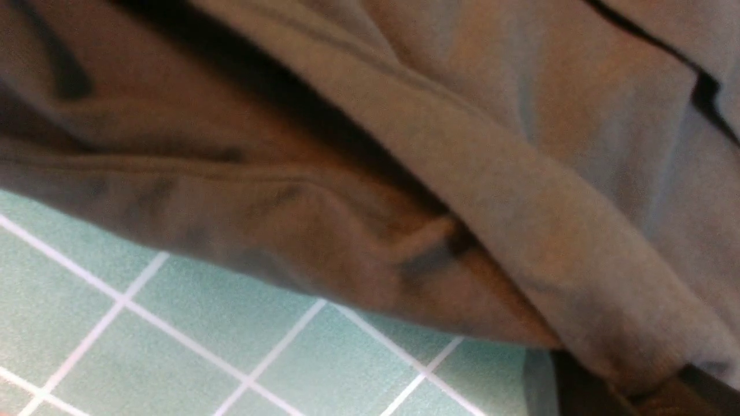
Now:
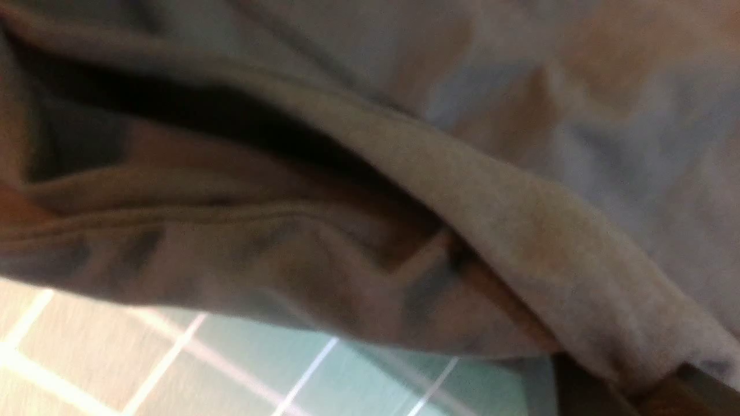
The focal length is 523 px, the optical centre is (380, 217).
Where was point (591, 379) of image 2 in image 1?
on the gripper
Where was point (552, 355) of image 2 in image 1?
on the gripper
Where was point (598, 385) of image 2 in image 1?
on the gripper
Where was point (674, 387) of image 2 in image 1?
on the gripper
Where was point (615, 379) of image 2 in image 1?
on the gripper
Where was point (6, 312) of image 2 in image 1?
out of view
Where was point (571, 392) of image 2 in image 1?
on the gripper
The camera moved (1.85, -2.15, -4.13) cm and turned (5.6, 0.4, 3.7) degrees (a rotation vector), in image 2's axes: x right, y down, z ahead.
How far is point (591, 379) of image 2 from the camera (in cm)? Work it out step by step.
Match in image 1: it moves with the camera, so can't triangulate
Depth by eye ~ 8.7 cm
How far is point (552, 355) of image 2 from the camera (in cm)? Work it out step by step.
Match in image 1: it moves with the camera, so can't triangulate
Depth by eye ~ 9.3 cm
